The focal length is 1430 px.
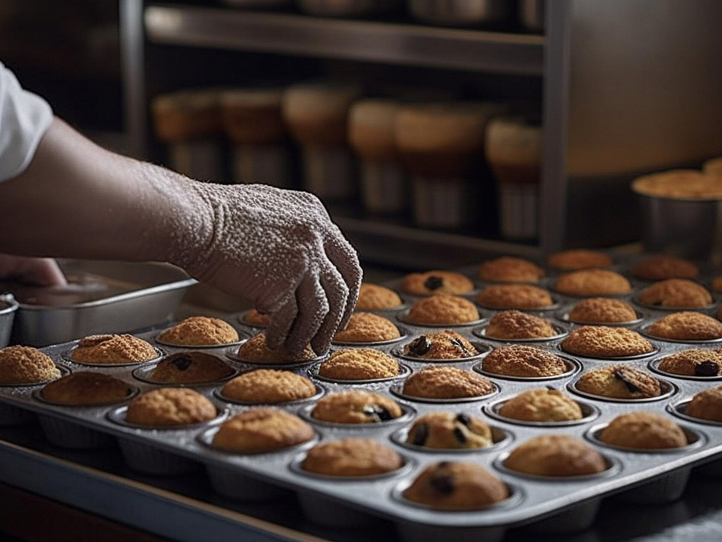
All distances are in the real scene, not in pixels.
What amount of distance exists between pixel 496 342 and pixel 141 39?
1.66 metres

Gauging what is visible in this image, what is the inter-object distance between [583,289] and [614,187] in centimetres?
42

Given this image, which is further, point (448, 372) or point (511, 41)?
point (511, 41)

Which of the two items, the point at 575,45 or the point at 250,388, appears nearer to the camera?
the point at 250,388

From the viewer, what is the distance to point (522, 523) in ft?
4.86

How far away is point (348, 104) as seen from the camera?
332cm

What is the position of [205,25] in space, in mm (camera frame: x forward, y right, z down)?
(3390, -370, -585)

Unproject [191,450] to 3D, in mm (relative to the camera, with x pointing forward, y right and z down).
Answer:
(1664, -198, 209)

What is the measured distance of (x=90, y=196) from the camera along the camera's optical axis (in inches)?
67.5

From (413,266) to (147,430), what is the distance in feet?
4.75

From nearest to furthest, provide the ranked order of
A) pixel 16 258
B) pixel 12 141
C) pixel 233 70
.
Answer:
pixel 12 141
pixel 16 258
pixel 233 70

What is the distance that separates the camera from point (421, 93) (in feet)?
11.6

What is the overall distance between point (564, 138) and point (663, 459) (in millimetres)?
1207

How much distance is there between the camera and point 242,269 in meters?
1.89

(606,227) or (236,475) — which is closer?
(236,475)

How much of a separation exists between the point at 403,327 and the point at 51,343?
1.91 ft

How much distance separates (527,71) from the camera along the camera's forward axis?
9.08ft

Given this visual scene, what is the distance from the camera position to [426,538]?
1.49 metres

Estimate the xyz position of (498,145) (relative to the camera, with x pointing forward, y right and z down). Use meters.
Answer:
(2.91, 0.28, -0.26)

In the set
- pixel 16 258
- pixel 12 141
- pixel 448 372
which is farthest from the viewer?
pixel 16 258

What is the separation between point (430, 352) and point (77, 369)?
518 mm

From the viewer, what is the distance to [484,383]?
76.2 inches

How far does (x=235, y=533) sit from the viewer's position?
158 cm
